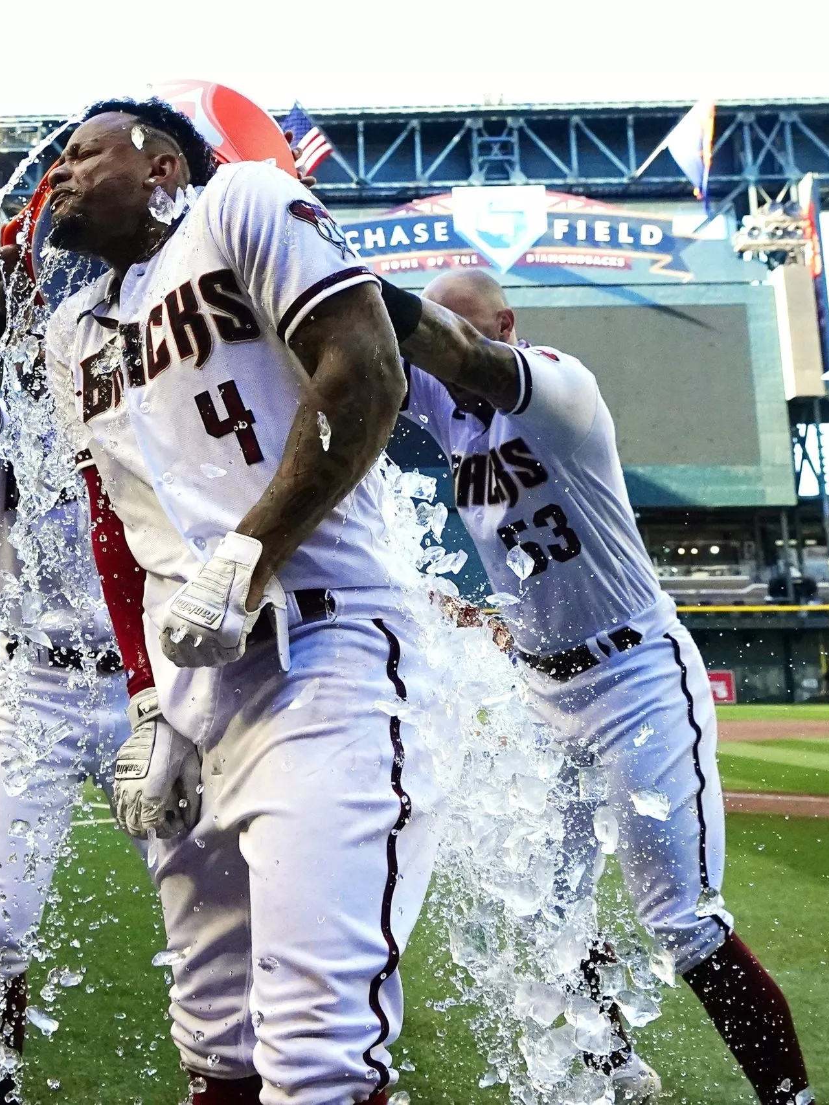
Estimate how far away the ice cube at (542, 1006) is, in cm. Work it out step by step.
Endpoints: (513, 1003), (565, 1003)
Physical span ≈ 14.6 cm
Span in the image = 565 − 513 = 52 px
Focal length ≈ 1020 px
Depth = focal length × physical span ÷ span in the image = 1020 × 14.6 ÷ 52 = 286.4 cm
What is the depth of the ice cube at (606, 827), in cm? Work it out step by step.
Endpoints: (606, 805), (606, 854)
Physical span ≈ 12.0 cm
Span in the image = 854 − 805 = 49 px
Depth = focal length × physical span ÷ span in the image = 1020 × 12.0 ÷ 49 = 249.8 cm
